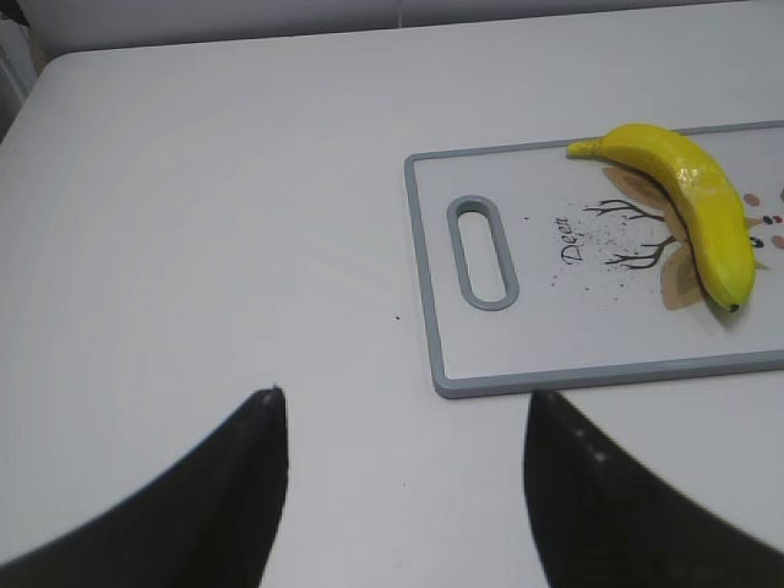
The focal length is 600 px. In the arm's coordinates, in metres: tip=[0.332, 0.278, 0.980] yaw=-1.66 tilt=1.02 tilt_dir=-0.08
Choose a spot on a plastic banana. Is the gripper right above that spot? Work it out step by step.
Plastic banana: at (692, 202)
Spot straight below the gripper: below the image
Gap right in the image ≈ 0.204 m
Gap up in the image ≈ 0.257 m
Image right, in the arm's axes = (cos(yaw), sin(yaw)) = (cos(-1.66), sin(-1.66)) = (-0.089, -0.996)
Image up, in the arm's axes = (-sin(yaw), cos(yaw)) = (0.996, -0.089)
Move = gap right × image right + gap up × image up = 0.204 × (-0.089, -0.996) + 0.257 × (0.996, -0.089) = (0.238, -0.226) m
New position = tip + move = (0.332, 0.278) + (0.238, -0.226) = (0.570, 0.052) m
Distance to move = √(0.238² + (-0.226)²) = 0.328 m
Lined up (within 0.02 m)? 0.328 ≥ 0.02, so no
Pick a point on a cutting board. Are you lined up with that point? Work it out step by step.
Cutting board: at (540, 354)
Spot straight below the gripper: below the image
Gap right in the image ≈ 0.089 m
Gap up in the image ≈ 0.150 m
Image right, in the arm's axes = (cos(yaw), sin(yaw)) = (cos(-1.66), sin(-1.66)) = (-0.089, -0.996)
Image up, in the arm's axes = (-sin(yaw), cos(yaw)) = (0.996, -0.089)
Move = gap right × image right + gap up × image up = 0.089 × (-0.089, -0.996) + 0.150 × (0.996, -0.089) = (0.141, -0.102) m
New position = tip + move = (0.332, 0.278) + (0.141, -0.102) = (0.473, 0.176) m
Distance to move = √(0.141² + (-0.102)²) = 0.174 m
Lined up (within 0.02 m)? 0.174 ≥ 0.02, so no
